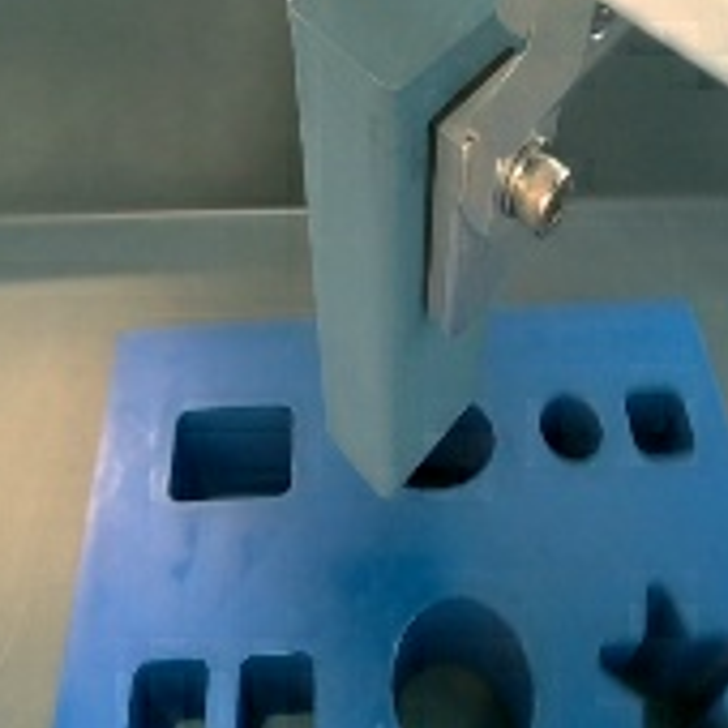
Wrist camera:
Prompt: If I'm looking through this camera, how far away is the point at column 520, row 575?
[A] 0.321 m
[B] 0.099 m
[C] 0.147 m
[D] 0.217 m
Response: [D]

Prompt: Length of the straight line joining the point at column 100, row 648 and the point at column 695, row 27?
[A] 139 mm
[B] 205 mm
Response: [B]

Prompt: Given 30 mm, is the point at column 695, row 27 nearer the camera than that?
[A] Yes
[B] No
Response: [B]

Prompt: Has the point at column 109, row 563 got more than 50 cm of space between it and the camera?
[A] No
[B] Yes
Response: [A]

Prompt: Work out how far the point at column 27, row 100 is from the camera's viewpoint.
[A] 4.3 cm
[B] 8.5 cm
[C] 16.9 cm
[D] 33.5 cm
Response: [D]

